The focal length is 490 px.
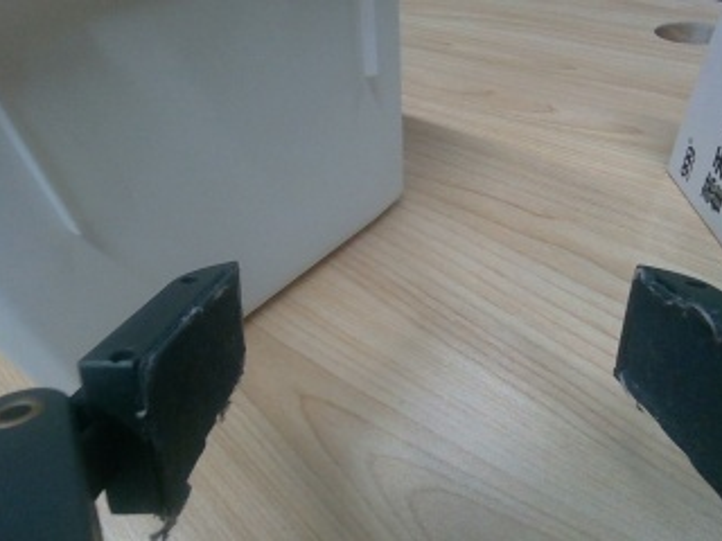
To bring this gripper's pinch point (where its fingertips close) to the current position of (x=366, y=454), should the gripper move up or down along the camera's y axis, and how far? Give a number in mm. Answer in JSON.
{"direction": "down", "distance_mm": 46}

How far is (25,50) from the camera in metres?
0.09

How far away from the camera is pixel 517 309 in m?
0.17

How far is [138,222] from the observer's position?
0.416 feet

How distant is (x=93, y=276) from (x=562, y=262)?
158mm

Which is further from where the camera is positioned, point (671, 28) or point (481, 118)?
point (671, 28)

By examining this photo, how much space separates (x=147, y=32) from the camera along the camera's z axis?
0.11 meters

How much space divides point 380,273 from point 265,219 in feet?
0.17

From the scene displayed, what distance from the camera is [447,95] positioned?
30.7 centimetres

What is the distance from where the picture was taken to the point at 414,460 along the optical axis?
0.448 ft

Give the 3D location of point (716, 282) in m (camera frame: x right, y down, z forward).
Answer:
(0.130, 0.005, 0.172)

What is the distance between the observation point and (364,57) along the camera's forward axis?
6.44 inches

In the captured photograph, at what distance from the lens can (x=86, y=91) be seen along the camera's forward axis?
0.10m

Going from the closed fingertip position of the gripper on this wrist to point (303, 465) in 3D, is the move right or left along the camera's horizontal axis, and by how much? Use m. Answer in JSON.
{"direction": "left", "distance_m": 0.030}

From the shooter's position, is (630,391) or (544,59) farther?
(544,59)

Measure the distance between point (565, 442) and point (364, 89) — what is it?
13.0cm

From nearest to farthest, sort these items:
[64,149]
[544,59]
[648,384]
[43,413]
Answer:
[43,413]
[648,384]
[64,149]
[544,59]

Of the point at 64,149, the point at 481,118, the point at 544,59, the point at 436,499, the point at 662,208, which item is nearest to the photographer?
the point at 64,149

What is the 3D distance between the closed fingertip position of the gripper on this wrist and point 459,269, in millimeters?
83

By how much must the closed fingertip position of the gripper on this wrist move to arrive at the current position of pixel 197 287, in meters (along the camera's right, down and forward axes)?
(-0.042, -0.003, -0.025)

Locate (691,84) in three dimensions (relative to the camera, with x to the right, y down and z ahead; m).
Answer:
(0.202, -0.114, 0.289)

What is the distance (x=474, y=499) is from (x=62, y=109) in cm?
13.3

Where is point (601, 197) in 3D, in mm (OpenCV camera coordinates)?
(108, -33, 215)

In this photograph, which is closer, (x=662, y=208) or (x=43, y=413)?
(x=43, y=413)

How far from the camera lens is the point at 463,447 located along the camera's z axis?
13.8 centimetres

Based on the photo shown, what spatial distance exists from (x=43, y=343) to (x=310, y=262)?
0.09 meters

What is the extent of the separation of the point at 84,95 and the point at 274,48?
5.2 centimetres
